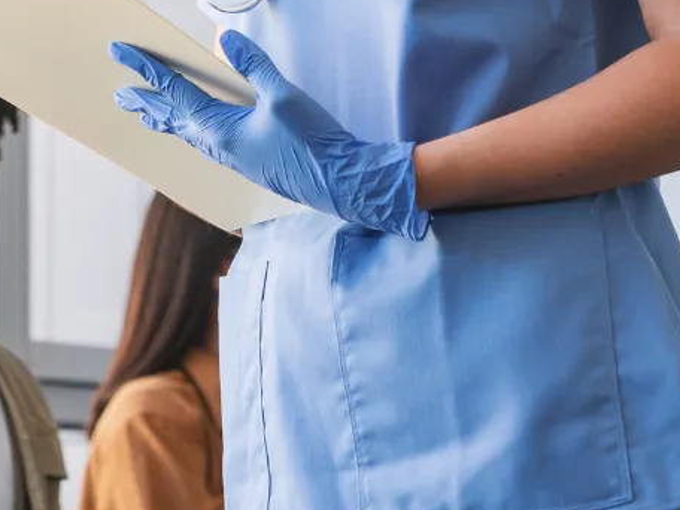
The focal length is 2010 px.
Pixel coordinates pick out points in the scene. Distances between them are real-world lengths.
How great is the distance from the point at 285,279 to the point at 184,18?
261 centimetres

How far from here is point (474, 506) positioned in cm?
107

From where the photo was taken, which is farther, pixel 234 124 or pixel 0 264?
pixel 0 264

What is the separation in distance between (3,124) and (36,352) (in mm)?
1023

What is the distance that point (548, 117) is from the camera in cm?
107

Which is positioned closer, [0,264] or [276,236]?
[276,236]

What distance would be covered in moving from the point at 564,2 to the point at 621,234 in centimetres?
13

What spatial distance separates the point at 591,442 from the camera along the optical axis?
1067 millimetres

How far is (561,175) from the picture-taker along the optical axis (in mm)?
1074

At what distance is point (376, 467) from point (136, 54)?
0.89ft

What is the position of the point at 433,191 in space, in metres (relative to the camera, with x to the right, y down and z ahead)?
(0.05, -0.03, 1.09)

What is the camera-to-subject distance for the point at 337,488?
3.68 ft

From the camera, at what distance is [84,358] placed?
3547 mm

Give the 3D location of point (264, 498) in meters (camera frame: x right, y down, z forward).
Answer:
(-0.04, 0.14, 1.17)

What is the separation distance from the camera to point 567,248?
1.10 meters

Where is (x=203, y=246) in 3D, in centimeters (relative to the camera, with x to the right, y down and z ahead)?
(-18, -1, 263)

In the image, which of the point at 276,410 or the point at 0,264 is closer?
the point at 276,410

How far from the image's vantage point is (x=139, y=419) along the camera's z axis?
242 centimetres

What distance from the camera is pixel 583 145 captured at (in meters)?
1.07

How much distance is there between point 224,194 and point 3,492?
3.00ft

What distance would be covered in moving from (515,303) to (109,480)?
141cm
